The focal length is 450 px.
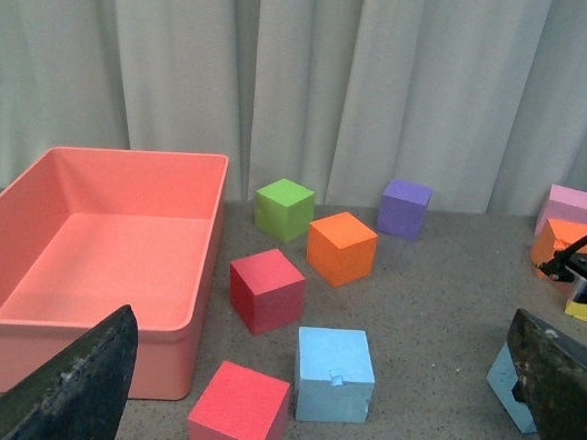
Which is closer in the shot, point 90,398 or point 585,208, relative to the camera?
point 90,398

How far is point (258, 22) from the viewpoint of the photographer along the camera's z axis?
57.3cm

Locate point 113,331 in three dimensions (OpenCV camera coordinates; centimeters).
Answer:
(-3.5, 2.2, 8.4)

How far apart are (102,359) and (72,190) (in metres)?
0.62

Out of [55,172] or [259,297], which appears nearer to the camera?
[259,297]

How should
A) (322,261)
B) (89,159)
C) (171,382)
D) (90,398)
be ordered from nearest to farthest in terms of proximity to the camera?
(90,398), (171,382), (322,261), (89,159)

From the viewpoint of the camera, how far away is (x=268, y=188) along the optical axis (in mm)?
631

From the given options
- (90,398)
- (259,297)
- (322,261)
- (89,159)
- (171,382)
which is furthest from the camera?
(89,159)

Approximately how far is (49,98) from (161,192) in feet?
0.67

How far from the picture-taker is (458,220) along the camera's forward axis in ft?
2.33

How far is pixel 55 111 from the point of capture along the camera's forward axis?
2.060 ft

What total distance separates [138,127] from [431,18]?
0.44 m

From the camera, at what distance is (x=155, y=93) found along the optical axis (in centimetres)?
63.8

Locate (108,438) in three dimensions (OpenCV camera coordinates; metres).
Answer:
(-0.036, 0.043, 0.083)

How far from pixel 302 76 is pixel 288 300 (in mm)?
322

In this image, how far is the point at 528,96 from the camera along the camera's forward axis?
0.66 meters

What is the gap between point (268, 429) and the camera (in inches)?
12.17

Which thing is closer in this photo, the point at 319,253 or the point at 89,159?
the point at 319,253

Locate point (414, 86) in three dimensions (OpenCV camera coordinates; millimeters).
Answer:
(170, -189, 642)

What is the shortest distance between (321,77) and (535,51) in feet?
0.93

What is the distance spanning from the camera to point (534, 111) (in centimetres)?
66.1

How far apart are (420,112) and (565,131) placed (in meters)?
0.21

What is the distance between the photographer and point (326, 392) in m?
0.36
